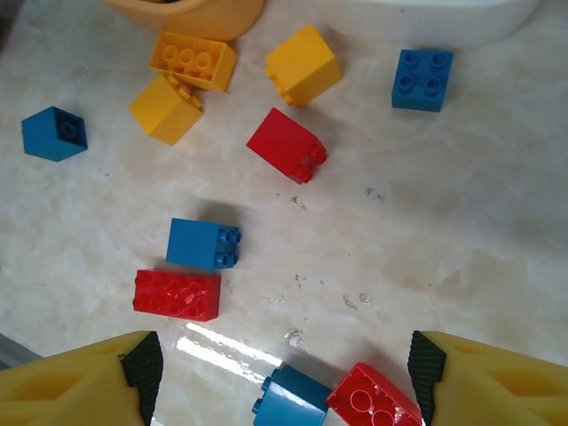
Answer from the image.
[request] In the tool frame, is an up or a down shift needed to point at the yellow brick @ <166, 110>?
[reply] Shift up.
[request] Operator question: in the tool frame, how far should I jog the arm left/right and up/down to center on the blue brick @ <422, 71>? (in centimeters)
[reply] The gripper should go 8.6 cm right and 6.0 cm up.
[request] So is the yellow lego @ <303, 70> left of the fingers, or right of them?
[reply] The yellow lego @ <303, 70>? right.
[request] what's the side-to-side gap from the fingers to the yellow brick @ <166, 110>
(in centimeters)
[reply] Maybe 8.7 cm left.
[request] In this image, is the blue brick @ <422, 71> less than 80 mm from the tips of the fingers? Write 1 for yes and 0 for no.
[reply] 0
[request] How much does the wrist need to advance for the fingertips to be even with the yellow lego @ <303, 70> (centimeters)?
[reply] 17.8 cm ahead.
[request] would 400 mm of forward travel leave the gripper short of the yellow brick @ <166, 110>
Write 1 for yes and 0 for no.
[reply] 0
